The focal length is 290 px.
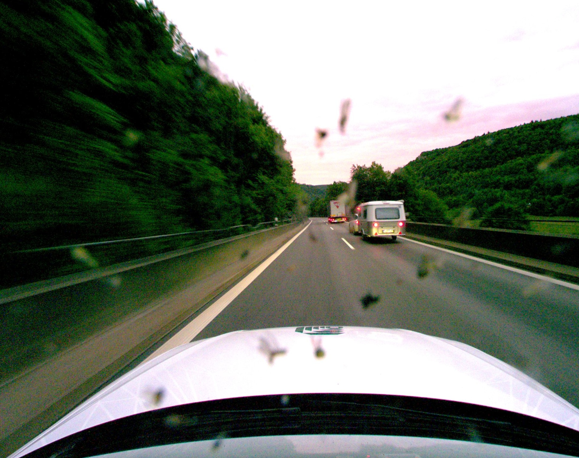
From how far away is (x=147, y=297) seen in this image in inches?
194

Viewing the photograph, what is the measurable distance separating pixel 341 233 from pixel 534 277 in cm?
1707

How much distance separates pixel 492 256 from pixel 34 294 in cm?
1048

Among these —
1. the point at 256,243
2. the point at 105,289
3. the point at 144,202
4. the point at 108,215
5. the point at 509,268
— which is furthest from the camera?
the point at 256,243

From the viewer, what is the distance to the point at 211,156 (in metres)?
36.6

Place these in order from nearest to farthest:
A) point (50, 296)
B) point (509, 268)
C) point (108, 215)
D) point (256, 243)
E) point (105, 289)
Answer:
point (50, 296)
point (105, 289)
point (509, 268)
point (108, 215)
point (256, 243)

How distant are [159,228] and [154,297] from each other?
9296 mm

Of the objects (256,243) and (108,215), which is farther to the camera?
(256,243)

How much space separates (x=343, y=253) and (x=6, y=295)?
395 inches

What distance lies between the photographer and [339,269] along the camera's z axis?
823 centimetres

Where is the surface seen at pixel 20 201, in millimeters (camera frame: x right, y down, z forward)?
(-6342, -676, 7556)

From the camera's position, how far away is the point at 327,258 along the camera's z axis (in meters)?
10.3

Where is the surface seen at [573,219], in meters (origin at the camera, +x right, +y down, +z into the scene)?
(7.06, -0.23, 6.67)

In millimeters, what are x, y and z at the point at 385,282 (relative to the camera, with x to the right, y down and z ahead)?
(2187, 1190, 6480)

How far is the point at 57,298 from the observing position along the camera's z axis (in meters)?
3.36

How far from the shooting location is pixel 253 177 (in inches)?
1810

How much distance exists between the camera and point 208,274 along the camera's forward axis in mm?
7520

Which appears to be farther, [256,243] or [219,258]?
[256,243]

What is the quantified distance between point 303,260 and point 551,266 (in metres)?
6.80

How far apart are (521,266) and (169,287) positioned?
339 inches

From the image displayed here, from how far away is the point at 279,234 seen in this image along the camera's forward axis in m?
20.9

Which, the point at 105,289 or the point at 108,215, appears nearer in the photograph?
the point at 105,289

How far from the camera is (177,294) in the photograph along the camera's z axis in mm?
5727
